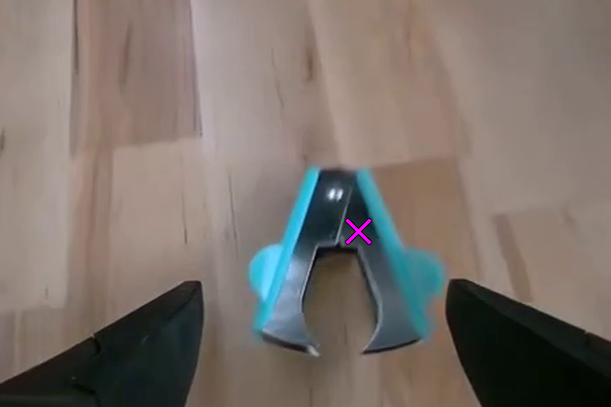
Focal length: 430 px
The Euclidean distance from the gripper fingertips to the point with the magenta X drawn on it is 2.1 cm.
